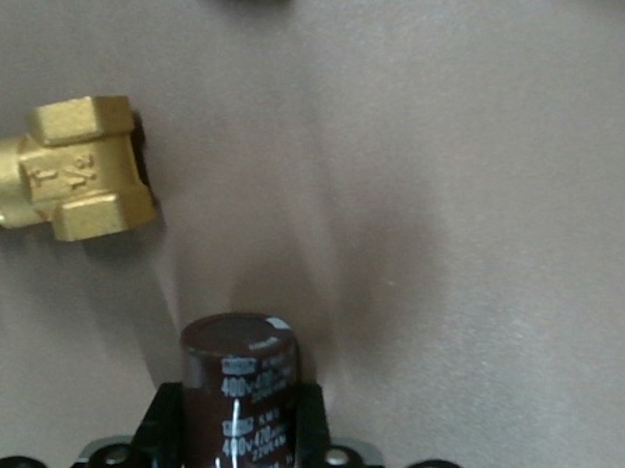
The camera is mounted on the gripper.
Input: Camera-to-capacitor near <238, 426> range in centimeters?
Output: 13.4 cm
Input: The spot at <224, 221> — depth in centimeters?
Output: 15.1 cm
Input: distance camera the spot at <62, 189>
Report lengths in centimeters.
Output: 12.7 cm
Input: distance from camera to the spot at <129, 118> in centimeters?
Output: 13.7 cm
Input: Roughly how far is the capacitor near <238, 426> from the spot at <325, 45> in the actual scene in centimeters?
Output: 9.9 cm
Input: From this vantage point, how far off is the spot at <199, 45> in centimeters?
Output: 14.2 cm
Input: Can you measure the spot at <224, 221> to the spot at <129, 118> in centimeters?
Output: 3.8 cm
